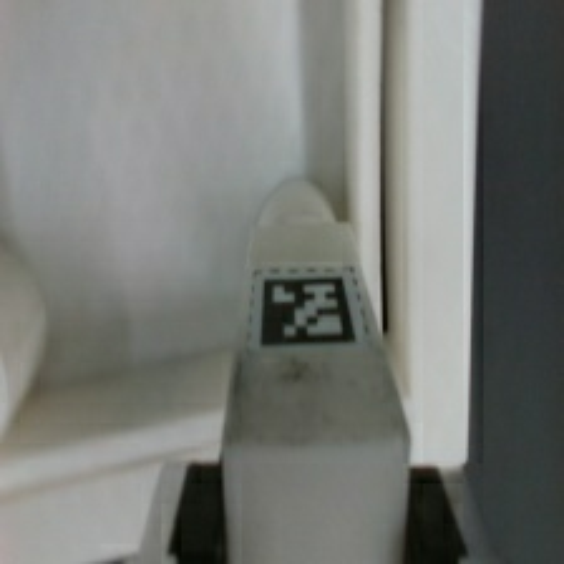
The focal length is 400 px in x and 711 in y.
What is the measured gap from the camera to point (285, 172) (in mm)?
144

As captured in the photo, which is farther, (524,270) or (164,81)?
(524,270)

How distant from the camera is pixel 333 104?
0.140 meters

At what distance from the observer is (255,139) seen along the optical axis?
141 millimetres

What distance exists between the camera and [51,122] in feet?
0.450

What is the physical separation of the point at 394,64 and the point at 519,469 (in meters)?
0.127

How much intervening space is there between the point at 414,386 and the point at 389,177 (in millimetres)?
41

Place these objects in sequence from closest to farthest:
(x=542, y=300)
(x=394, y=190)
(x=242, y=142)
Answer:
(x=394, y=190) < (x=242, y=142) < (x=542, y=300)

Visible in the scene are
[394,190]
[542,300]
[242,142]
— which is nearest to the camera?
[394,190]

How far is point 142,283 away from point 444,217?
10.7 centimetres

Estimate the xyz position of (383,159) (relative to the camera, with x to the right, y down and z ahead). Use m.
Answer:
(0.029, -0.020, 0.119)

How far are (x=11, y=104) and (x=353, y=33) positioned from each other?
0.378ft

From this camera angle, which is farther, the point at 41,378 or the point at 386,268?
the point at 41,378

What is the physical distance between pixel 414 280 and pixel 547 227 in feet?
0.229

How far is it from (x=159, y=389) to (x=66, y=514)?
0.039 metres

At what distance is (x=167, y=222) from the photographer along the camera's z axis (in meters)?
0.146

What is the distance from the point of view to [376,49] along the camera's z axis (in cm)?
11.1

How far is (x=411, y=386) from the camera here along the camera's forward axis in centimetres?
13.3

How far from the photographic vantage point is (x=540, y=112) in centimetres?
14.6

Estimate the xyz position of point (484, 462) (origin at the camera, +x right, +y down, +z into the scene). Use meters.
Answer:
(0.087, 0.045, 0.175)

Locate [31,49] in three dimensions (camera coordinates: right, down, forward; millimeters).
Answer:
(-85, -43, 132)

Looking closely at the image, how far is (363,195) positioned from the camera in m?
0.121

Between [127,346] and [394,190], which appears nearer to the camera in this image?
[394,190]
